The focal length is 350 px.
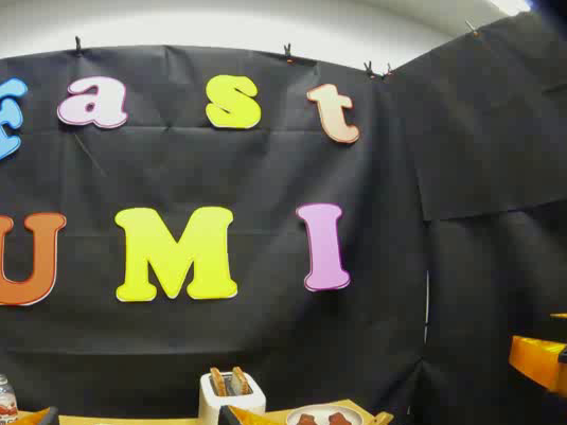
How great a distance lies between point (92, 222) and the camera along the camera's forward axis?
0.794 m

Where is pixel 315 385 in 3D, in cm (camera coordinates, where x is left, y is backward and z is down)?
(-13.3, -87.7, 54.8)

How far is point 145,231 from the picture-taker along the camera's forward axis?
84.7 centimetres

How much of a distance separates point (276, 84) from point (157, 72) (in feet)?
1.298

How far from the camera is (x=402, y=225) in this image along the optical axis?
1012mm

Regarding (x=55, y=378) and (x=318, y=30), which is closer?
(x=55, y=378)

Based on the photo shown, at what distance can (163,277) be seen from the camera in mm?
836

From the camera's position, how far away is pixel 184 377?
2.570 ft

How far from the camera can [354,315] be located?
936 millimetres

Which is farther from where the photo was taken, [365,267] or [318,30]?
[318,30]

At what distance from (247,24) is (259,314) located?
3.981 feet

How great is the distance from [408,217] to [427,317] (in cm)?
33.6

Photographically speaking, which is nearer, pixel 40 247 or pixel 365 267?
pixel 40 247

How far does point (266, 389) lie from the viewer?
33.54 inches

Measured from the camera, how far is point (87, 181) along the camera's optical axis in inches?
32.08

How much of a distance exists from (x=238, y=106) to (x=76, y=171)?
553 millimetres

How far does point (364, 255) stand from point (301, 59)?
0.802m

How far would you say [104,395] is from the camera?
68.1cm

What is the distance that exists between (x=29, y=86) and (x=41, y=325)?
87.2 centimetres

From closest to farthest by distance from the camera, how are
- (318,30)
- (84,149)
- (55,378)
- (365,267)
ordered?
(55,378) < (84,149) < (365,267) < (318,30)

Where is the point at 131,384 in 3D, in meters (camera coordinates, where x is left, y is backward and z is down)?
(0.372, -0.721, 0.519)

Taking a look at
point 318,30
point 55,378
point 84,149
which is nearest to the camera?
point 55,378

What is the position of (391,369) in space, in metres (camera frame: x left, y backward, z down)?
(-0.369, -0.893, 0.490)
